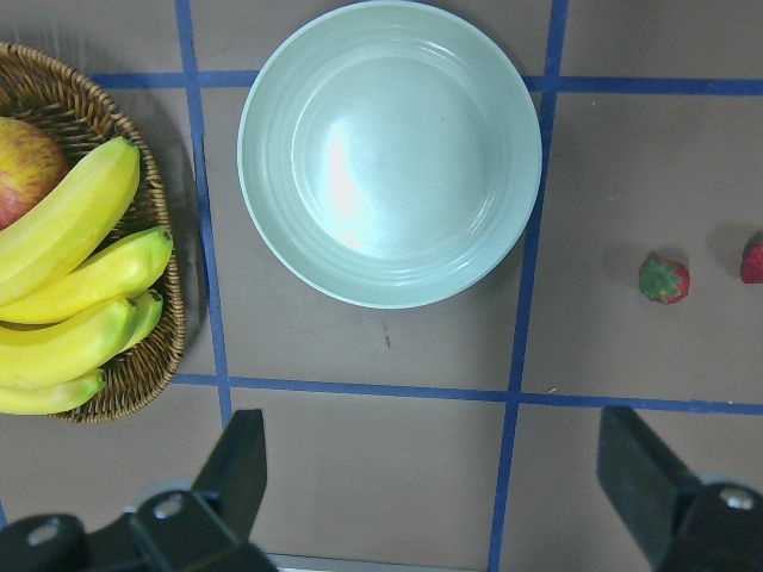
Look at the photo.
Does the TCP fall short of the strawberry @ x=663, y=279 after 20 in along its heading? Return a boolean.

False

